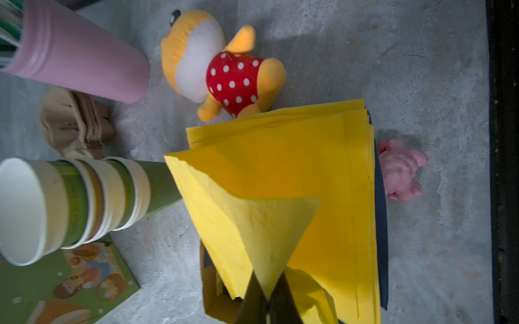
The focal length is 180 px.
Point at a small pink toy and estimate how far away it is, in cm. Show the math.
Pixel: (401, 159)
Endpoints: (395, 199), (405, 145)
Apparent span = sqrt((405 - 395)^2 + (199 - 145)^2) = 55 px
Actual span: about 6.3 cm
Distance from the camera = focal length * actual span / apparent span = 180 * 6.3 / 55 = 20.6 cm
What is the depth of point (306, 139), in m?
0.184
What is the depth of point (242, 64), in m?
0.232
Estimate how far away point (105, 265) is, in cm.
35.6
